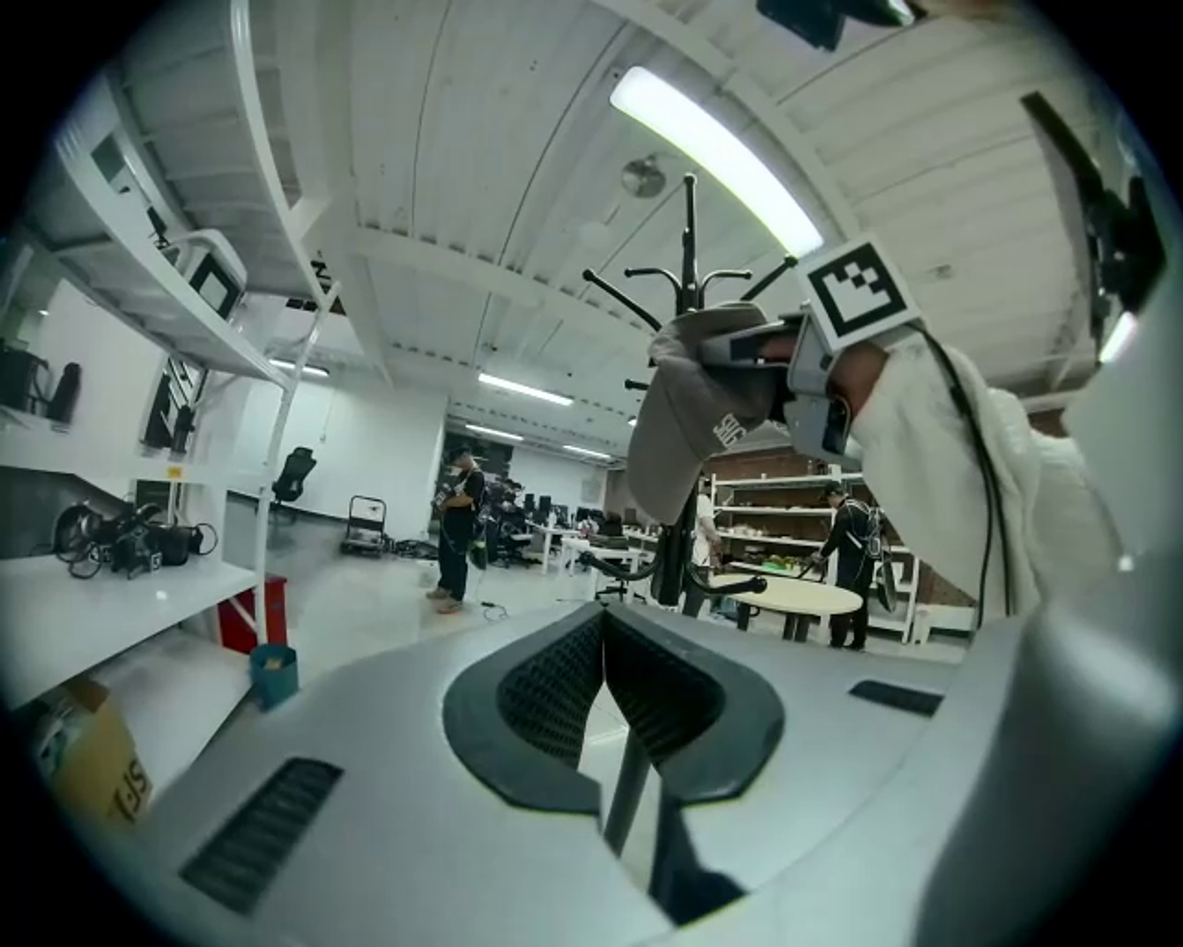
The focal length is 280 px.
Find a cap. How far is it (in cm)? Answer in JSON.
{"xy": [695, 413], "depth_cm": 25.3}
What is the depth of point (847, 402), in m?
0.169
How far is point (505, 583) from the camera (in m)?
3.499
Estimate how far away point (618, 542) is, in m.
2.817
